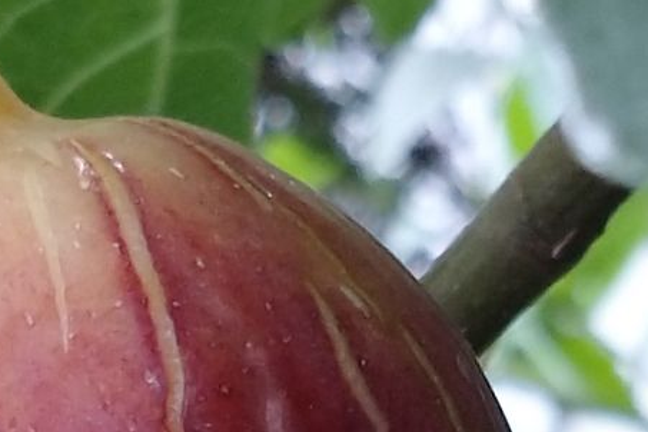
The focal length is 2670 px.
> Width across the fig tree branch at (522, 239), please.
0.007 m
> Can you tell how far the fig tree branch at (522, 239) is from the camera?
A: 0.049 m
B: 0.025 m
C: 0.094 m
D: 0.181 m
D
